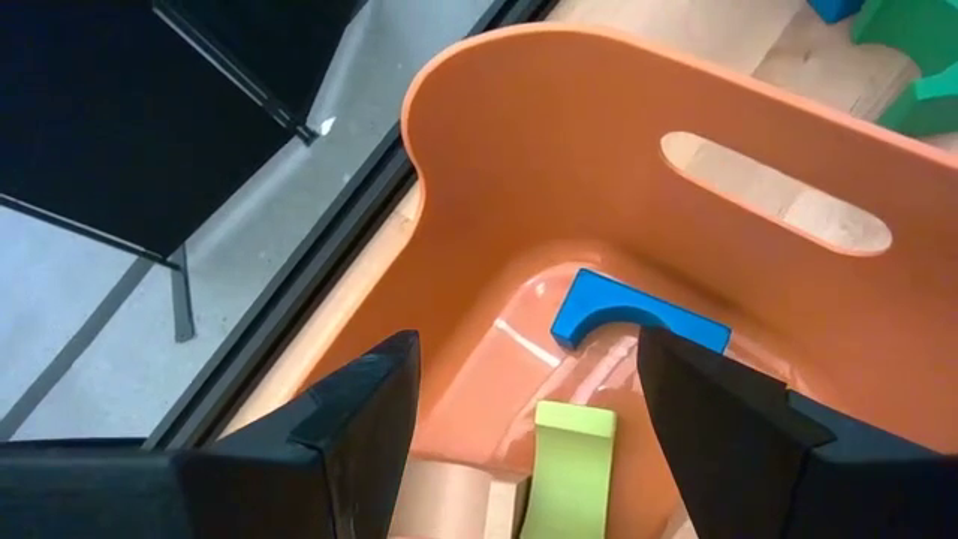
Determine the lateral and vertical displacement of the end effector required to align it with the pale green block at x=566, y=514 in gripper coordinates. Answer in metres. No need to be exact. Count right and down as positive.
[0.02, 0.09]
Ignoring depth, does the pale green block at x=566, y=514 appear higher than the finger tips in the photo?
no
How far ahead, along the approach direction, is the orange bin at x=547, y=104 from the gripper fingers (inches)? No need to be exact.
2
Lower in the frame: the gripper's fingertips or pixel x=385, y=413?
pixel x=385, y=413
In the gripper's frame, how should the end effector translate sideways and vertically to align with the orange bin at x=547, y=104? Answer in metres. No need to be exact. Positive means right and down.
[0.01, -0.05]
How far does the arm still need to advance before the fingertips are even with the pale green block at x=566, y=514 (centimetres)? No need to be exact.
4
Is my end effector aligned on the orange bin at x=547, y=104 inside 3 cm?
no
